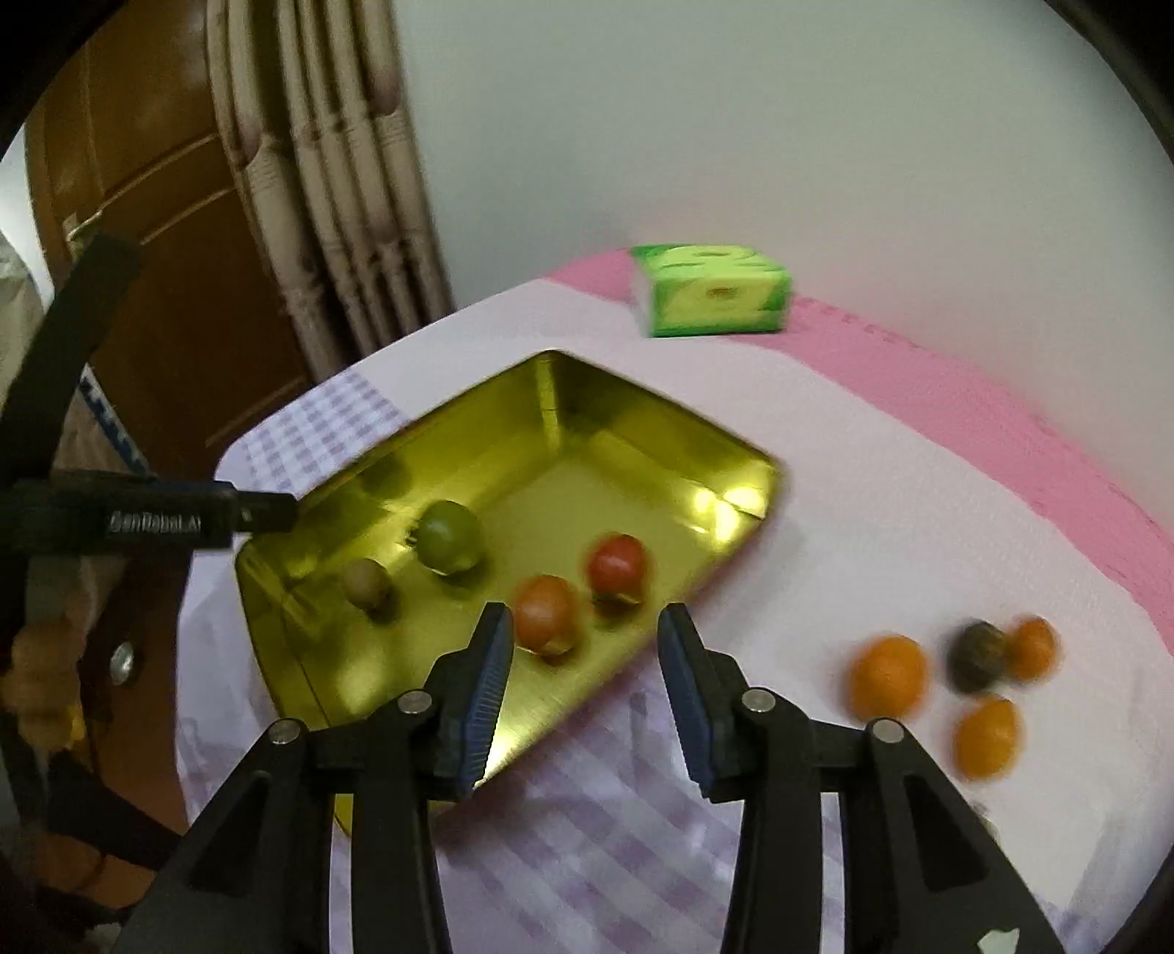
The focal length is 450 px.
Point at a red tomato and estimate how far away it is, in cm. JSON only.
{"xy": [618, 563], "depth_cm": 19.2}
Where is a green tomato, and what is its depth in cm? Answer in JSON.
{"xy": [450, 534], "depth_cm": 20.8}
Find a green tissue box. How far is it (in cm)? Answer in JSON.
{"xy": [716, 290], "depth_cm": 34.0}
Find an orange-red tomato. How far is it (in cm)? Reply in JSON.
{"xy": [547, 613], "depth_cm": 17.4}
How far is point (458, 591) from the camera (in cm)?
21.8
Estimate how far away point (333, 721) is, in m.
0.171
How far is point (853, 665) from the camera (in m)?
0.157
